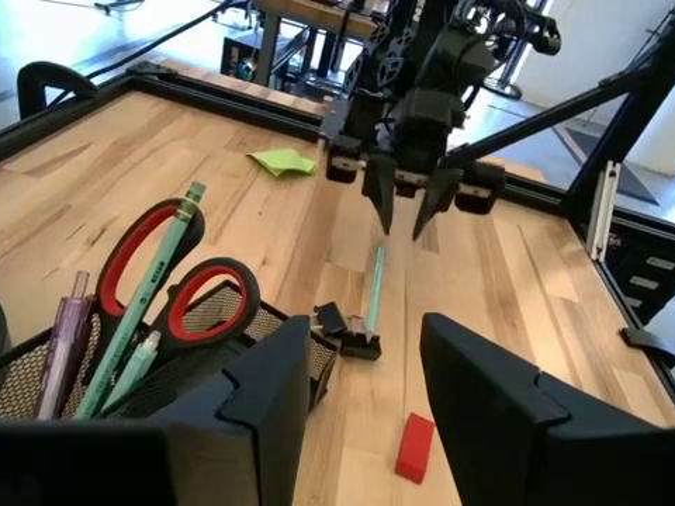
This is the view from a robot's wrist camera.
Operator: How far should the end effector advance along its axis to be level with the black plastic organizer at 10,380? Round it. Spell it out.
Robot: eight centimetres
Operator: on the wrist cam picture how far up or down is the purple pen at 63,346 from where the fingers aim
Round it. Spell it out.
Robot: five centimetres down
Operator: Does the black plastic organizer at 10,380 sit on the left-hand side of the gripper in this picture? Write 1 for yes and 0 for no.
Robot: 1
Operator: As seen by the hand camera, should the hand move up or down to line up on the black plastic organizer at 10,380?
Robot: down
